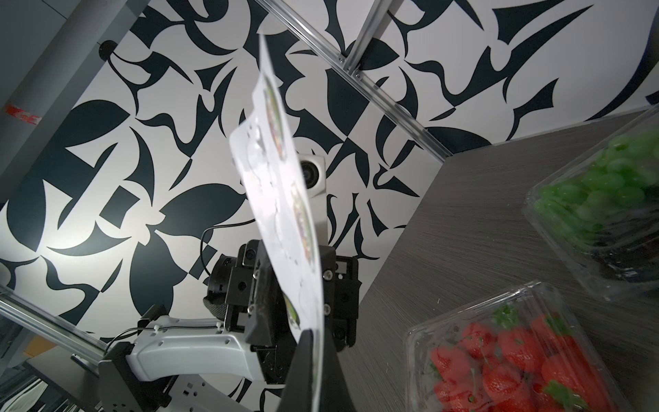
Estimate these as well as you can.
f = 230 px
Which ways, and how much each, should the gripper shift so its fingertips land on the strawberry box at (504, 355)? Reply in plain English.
The hand-frame displacement from the fingertips to the strawberry box at (504, 355) is 21.0 centimetres right, 16.6 centimetres down and 10.2 centimetres forward.
